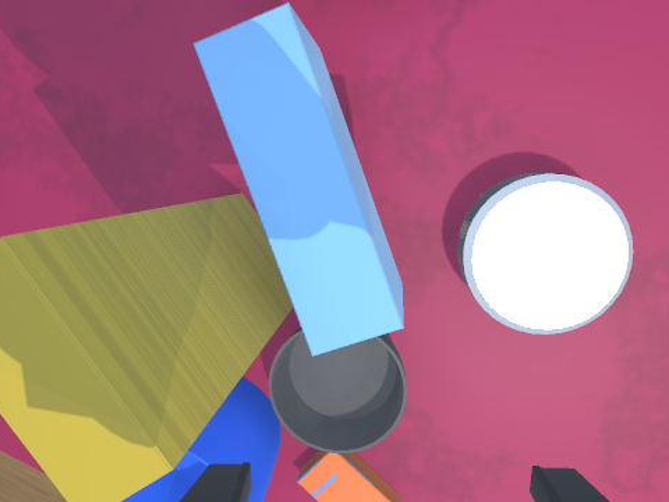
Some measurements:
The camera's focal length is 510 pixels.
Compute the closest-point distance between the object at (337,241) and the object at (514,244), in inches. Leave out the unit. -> 1.4
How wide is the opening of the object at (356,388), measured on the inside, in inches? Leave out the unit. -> 3.0
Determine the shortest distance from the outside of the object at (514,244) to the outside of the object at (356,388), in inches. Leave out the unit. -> 2.1
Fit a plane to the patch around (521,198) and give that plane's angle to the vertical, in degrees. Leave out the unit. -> 89
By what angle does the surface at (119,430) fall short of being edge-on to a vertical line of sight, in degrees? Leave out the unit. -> 90
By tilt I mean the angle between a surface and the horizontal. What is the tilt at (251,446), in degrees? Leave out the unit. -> 88
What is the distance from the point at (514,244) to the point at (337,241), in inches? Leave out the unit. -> 3.9
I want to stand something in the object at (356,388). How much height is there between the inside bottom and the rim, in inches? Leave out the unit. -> 1.1
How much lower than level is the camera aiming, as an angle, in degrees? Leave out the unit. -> 78
